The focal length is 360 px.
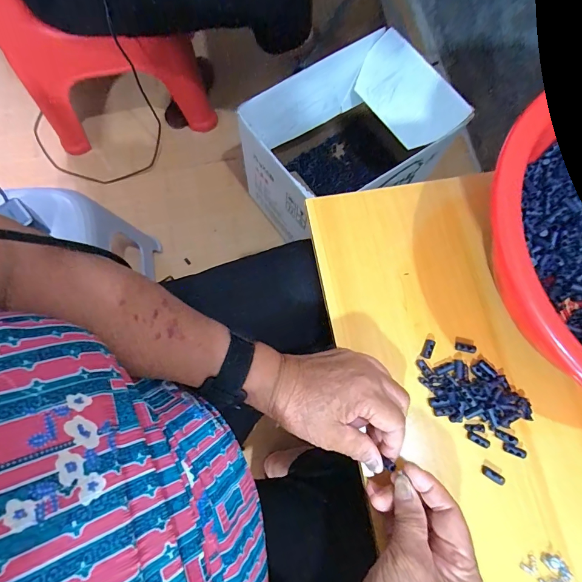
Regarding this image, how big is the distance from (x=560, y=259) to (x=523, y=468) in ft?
0.666

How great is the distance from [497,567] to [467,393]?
14.7cm

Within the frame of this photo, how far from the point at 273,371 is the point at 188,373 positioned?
68 mm

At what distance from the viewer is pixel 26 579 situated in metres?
0.131

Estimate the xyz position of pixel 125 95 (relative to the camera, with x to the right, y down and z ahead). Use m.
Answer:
(-0.475, -0.562, 1.030)

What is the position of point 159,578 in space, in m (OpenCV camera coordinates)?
(-0.061, 0.134, 0.166)

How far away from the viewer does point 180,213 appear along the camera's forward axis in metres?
0.957

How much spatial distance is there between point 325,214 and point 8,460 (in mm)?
328

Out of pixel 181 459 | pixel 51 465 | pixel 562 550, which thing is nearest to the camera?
pixel 51 465

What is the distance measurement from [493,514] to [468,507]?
0.022 meters

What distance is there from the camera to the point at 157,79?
0.882 m

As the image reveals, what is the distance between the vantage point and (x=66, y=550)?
14.4 cm

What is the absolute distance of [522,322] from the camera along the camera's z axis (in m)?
0.303

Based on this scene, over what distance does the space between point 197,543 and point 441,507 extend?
18.2 centimetres

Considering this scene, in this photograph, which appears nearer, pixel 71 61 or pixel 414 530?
pixel 414 530

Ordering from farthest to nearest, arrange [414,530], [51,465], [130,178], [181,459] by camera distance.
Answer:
[130,178]
[414,530]
[181,459]
[51,465]

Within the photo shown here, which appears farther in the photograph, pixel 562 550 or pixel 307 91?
pixel 307 91

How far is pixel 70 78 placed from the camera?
2.537 feet

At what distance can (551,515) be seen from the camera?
31.5 centimetres

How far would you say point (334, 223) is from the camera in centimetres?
39.1

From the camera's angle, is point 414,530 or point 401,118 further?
point 401,118

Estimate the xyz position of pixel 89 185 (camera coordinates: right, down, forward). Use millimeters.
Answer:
(-528, -277, 938)

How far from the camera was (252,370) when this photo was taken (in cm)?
28.9
